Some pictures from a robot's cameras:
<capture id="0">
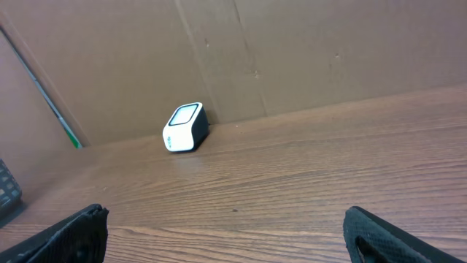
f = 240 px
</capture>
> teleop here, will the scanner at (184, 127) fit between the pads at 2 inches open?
no
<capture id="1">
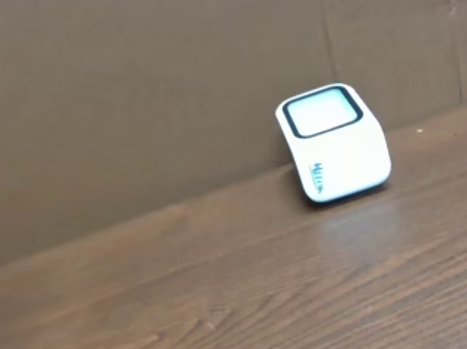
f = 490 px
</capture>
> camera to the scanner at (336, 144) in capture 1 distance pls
The scanner at (336, 144) in capture 1 sits about 18.6 inches away.
